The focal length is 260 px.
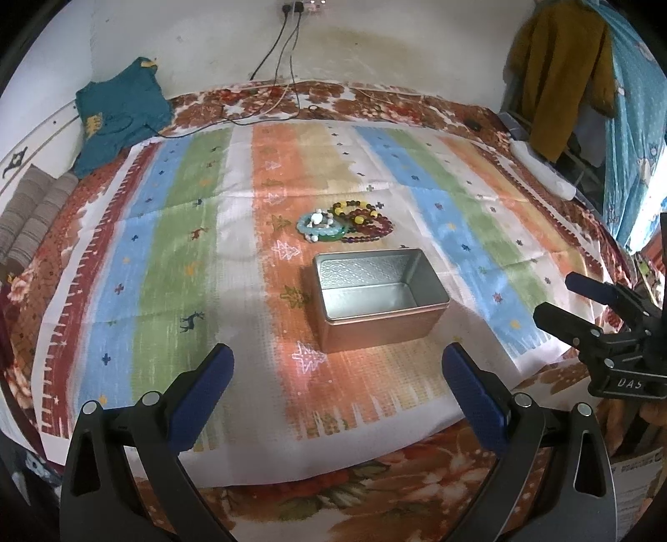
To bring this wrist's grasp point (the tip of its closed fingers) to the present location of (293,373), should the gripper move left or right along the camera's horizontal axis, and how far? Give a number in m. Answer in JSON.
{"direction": "left", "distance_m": 0.047}

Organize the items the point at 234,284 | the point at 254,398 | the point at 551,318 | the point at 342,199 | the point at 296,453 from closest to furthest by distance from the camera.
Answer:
1. the point at 551,318
2. the point at 296,453
3. the point at 254,398
4. the point at 234,284
5. the point at 342,199

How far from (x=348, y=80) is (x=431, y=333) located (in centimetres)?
112.1

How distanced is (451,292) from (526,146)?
1.10 metres

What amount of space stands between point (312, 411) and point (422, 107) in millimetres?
1191

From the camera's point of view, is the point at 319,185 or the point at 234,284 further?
the point at 319,185

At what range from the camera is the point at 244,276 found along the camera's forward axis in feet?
1.07

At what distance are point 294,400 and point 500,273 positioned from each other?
0.41 m

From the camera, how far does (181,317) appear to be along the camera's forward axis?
277 millimetres

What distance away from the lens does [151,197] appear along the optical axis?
41.6cm

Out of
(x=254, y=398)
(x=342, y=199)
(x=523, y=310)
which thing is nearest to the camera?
(x=254, y=398)

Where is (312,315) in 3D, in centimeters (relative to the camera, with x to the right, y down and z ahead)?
(-3.2, 5.0, 31.2)

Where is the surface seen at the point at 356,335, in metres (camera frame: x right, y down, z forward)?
(0.019, 0.064, 0.264)

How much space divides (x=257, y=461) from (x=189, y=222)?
375 mm

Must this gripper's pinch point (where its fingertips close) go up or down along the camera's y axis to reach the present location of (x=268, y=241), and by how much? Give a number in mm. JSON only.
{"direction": "up", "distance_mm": 86}

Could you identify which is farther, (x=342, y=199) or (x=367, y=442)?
(x=342, y=199)

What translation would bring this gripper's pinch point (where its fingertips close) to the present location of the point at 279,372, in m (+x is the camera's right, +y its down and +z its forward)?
(-0.062, 0.068, 0.121)

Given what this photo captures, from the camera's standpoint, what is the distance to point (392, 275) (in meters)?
0.35

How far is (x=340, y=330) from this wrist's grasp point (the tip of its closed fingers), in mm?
120

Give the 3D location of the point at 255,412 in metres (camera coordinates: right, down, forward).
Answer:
(-0.083, 0.137, 0.220)

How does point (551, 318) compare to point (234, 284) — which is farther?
point (234, 284)

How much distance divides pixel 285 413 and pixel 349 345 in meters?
0.10

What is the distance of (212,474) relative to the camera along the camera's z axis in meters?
0.17

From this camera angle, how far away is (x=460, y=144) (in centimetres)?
82.8

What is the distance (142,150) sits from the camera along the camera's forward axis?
0.53 meters

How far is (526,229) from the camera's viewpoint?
536mm

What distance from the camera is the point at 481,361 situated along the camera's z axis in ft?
0.92
